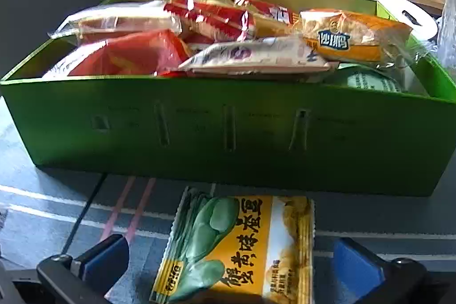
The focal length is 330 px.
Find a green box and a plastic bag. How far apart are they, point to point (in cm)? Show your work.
Green box: pixel (278, 134), depth: about 15.9 cm
Plastic bag: pixel (241, 249), depth: about 14.0 cm
Difference in the image plane: about 5.4 cm
Depth difference = 15.9 - 14.0 = 1.9 cm
Total distance = sqrt(difference in the image plane^2 + depth difference^2) = sqrt(5.4^2 + 1.9^2) = 5.7 cm
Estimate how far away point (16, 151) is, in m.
0.215
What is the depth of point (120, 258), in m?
0.115
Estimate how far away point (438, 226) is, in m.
0.158
